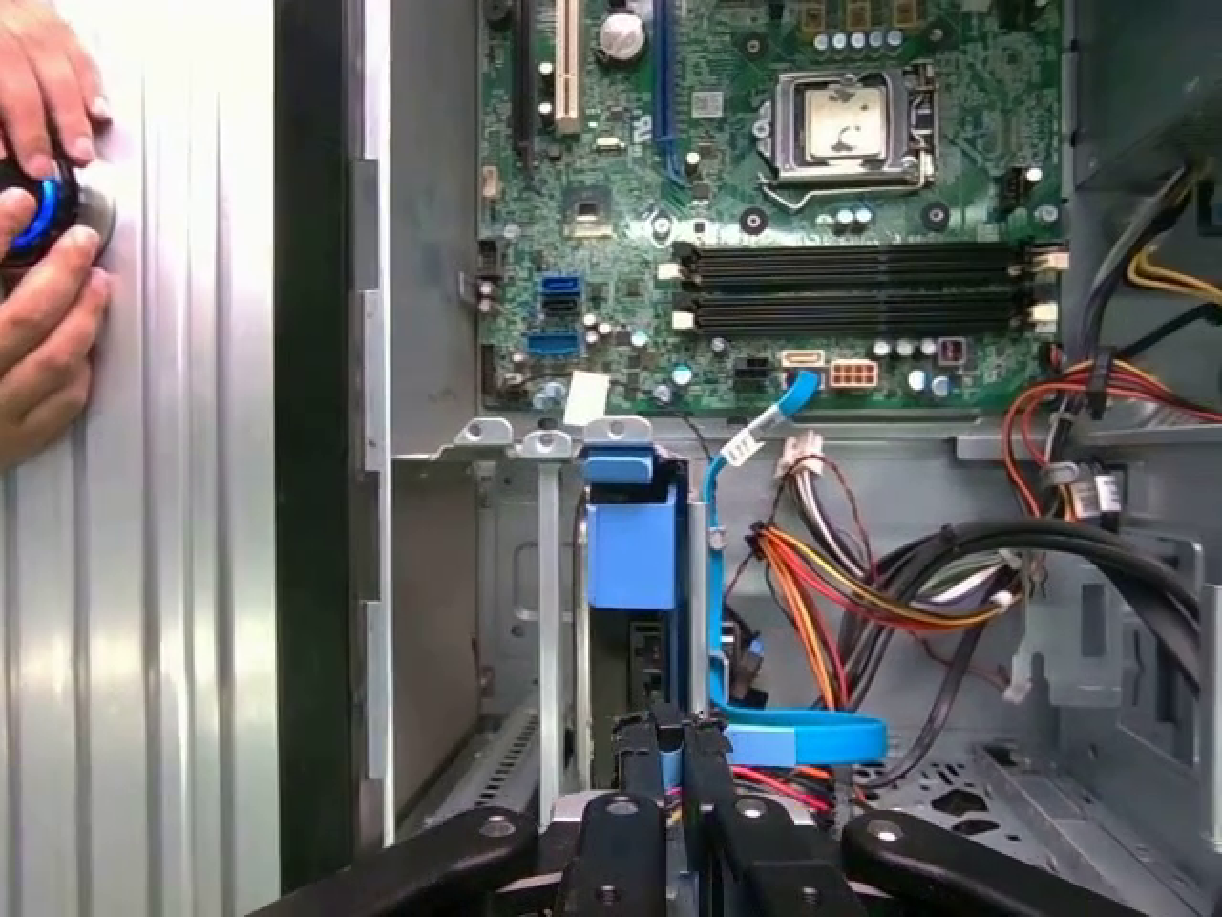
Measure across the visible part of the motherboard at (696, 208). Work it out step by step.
Actual size ≈ 24.6 cm
Edge pixels: (482, 208), (1062, 208)
Size in pixels = 1062 − 482 = 580 px
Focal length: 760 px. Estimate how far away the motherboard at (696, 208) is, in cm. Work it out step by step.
Distance = focal length × actual size ÷ size in pixels = 760 × 24.6 ÷ 580 = 32.2 cm
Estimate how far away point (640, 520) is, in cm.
19.0
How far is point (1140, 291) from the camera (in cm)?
31.5
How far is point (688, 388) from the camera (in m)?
0.328
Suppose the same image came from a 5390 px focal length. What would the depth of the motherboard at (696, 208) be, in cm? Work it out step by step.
Distance = focal length × actual size ÷ size in pixels = 5390 × 24.6 ÷ 580 = 228.6 cm
